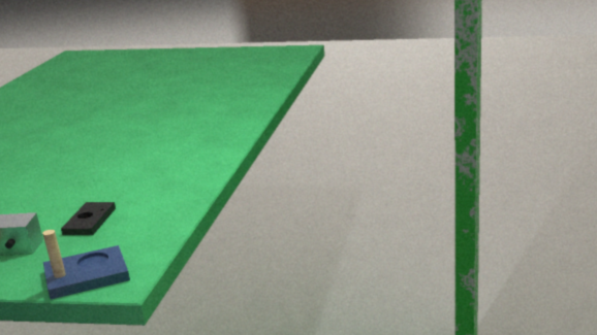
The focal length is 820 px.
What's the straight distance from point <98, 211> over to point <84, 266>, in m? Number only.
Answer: 0.16
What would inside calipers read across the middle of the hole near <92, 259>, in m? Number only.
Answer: 0.04
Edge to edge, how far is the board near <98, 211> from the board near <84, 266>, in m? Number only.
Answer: 0.07
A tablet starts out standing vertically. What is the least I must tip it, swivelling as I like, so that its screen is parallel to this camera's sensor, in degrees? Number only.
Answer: 22
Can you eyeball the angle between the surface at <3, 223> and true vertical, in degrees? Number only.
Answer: 88
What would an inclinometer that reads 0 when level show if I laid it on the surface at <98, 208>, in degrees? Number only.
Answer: 0
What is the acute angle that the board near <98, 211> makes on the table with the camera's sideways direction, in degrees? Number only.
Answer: 80
